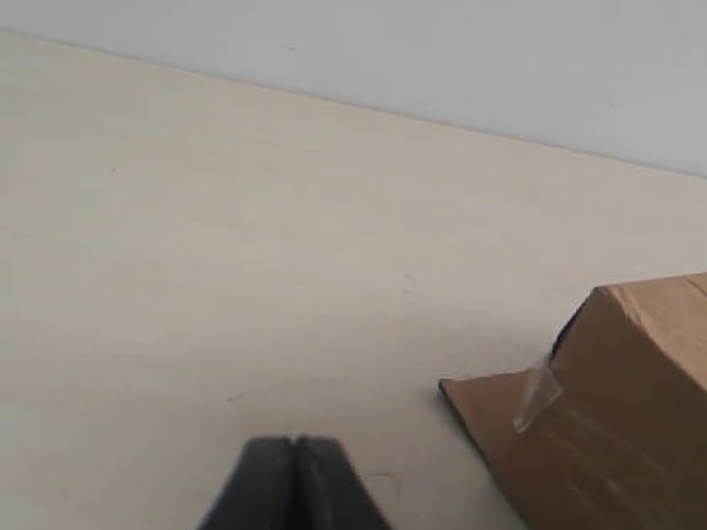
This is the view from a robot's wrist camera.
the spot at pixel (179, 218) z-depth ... 49.6 cm
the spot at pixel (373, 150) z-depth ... 62.9 cm
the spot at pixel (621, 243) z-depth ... 59.1 cm
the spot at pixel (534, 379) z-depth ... 35.0 cm
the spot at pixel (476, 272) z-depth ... 51.9 cm
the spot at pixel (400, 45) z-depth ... 66.2 cm
